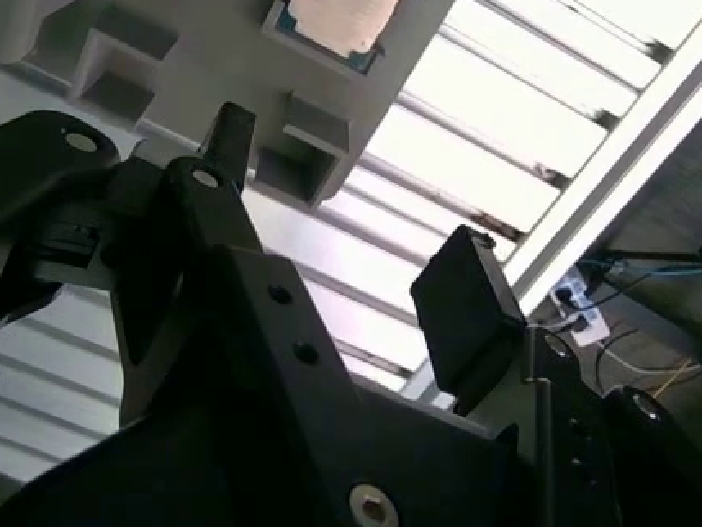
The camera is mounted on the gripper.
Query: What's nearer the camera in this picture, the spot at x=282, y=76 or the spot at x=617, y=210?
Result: spot at x=282, y=76
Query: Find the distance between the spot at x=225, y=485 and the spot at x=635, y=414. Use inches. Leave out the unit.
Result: 2.9
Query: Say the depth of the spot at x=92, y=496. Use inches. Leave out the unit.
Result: 2.4
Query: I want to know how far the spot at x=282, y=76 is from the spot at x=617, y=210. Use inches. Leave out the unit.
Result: 7.9
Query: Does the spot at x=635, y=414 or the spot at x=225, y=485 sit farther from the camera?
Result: spot at x=635, y=414
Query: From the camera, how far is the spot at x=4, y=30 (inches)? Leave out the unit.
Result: 6.6
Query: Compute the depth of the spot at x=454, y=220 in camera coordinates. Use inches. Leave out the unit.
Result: 14.7
